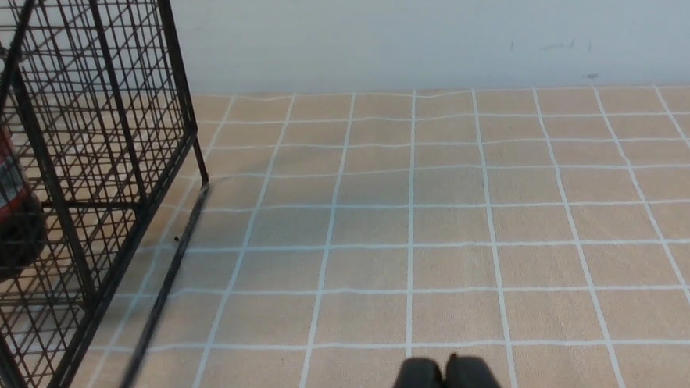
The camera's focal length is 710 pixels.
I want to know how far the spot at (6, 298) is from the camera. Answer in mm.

399 millimetres

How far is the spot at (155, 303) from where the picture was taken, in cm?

39.2 centimetres

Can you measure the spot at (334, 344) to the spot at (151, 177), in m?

0.167 metres

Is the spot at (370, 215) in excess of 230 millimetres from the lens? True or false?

true

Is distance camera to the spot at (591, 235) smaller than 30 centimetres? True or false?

false

